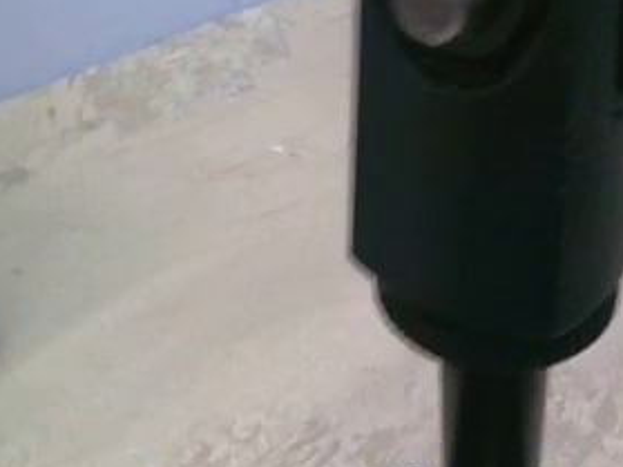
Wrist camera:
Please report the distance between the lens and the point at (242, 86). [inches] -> Roughly 23.6 inches
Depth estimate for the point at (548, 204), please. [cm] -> Roughly 6.6 centimeters
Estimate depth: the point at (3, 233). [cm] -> Roughly 50.6 centimeters
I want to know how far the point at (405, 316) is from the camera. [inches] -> Roughly 3.1 inches
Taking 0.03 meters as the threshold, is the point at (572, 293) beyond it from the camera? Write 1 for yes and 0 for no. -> 1
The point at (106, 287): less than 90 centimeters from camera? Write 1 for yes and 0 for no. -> 1
